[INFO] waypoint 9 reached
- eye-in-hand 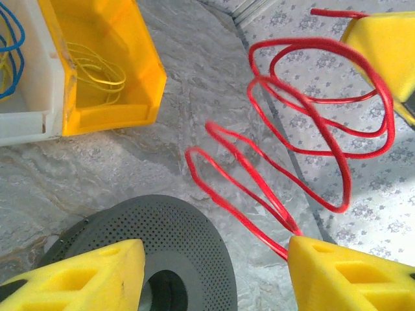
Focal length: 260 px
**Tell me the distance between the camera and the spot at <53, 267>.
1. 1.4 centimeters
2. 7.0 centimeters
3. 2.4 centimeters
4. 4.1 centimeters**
2

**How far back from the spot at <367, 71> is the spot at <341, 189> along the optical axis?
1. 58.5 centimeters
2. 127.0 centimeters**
1

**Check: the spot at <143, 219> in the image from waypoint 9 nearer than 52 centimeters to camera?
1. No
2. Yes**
2

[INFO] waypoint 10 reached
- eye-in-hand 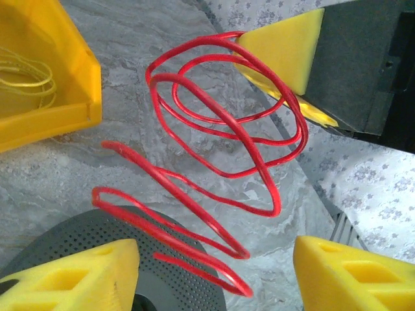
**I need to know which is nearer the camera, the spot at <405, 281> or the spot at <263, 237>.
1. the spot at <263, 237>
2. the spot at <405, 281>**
2

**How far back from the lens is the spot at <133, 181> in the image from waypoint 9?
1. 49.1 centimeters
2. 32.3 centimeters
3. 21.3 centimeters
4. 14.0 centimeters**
2

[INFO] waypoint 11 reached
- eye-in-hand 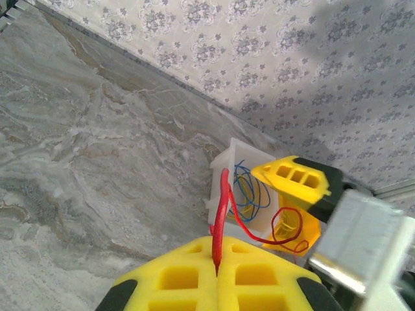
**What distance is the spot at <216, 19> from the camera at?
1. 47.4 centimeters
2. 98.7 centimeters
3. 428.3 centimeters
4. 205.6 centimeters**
1

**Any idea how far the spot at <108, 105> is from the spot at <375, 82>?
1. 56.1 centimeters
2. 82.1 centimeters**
1

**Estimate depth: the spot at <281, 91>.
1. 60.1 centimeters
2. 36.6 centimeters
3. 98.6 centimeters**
1

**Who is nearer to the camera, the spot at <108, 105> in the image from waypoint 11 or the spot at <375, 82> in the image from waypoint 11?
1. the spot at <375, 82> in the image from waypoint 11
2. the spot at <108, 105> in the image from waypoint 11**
2

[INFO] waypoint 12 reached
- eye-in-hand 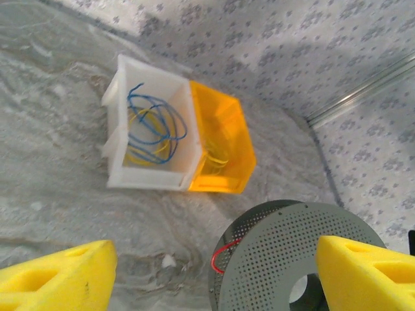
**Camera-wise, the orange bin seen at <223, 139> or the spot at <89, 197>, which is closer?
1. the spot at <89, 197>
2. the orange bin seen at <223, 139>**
1

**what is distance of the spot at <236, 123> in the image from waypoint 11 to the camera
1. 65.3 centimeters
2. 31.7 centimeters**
1

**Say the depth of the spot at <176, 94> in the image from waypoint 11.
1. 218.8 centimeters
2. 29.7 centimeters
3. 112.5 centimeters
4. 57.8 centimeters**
4

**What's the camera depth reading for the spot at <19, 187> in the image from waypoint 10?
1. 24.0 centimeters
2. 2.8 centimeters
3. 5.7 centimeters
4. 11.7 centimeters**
1

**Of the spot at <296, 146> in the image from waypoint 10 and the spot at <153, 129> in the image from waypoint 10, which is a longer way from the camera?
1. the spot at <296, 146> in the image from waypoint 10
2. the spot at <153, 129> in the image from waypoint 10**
1

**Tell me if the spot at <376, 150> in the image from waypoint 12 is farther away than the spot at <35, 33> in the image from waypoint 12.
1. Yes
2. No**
1

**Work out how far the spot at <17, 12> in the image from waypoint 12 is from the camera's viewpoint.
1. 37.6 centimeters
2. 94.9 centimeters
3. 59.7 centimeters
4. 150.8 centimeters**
1

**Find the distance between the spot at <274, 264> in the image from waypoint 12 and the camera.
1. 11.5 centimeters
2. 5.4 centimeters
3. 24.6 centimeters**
3

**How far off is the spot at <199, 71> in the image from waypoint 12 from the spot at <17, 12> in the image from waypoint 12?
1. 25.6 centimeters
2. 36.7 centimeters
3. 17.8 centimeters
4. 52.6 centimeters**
2

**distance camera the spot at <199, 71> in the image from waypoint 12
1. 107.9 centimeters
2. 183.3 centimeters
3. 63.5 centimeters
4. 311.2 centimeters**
3

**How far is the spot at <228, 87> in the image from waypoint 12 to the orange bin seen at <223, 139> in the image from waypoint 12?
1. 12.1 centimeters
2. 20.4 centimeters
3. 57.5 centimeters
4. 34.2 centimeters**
2

